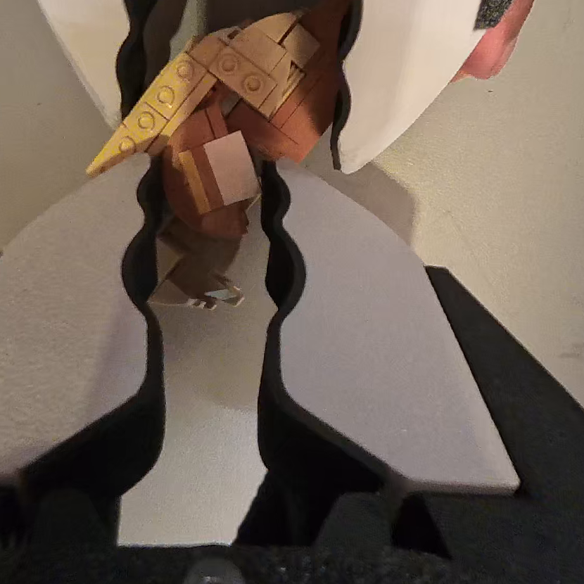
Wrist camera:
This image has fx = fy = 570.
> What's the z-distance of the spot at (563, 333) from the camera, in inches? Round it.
7 in
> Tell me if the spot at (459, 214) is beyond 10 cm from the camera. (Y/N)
Y
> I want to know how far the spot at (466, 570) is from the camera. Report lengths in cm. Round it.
6 cm
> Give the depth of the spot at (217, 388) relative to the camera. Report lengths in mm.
197 mm
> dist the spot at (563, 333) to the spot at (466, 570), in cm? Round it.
14 cm
